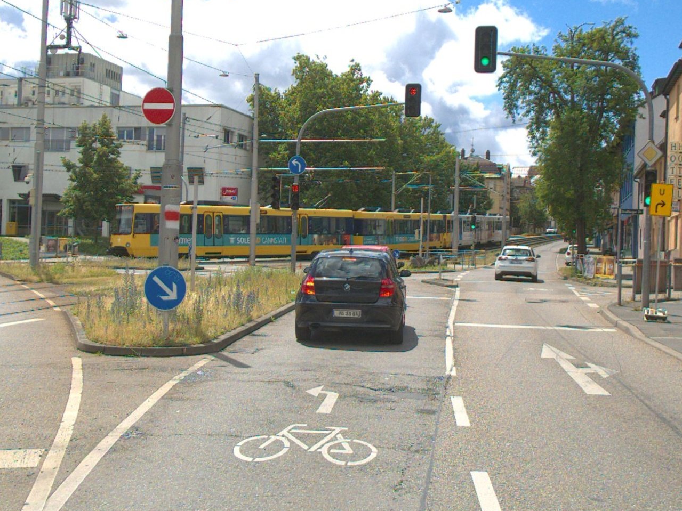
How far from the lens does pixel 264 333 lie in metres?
14.6

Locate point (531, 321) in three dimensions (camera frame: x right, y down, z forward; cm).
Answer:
(398, 132, 1821)

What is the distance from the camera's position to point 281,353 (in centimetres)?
1217

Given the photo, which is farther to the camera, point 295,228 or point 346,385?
point 295,228

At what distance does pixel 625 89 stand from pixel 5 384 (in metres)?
39.4

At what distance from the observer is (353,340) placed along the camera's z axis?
44.9 feet

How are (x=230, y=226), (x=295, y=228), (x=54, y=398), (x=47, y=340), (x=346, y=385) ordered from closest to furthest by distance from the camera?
(x=54, y=398)
(x=346, y=385)
(x=47, y=340)
(x=230, y=226)
(x=295, y=228)

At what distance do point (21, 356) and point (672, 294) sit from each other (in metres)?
19.4

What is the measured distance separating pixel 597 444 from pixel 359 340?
709 centimetres

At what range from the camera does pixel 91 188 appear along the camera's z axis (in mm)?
70042

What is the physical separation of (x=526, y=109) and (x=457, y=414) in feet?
138

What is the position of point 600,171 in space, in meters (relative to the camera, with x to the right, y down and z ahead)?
(13.23, -4.10, 44.37)

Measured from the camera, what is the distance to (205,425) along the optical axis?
286 inches

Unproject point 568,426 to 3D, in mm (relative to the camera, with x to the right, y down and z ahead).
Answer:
(1993, 1423, 7632)

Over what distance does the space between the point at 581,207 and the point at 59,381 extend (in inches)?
1610

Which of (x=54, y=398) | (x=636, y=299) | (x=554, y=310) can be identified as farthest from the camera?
(x=636, y=299)

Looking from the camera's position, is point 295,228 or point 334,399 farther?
point 295,228

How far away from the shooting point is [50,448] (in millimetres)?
6442

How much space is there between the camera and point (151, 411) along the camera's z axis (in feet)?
25.6

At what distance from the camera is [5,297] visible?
21413mm

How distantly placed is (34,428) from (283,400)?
2.40 metres

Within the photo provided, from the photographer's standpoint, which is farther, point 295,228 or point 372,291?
point 295,228

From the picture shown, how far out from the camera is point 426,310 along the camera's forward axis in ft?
66.6
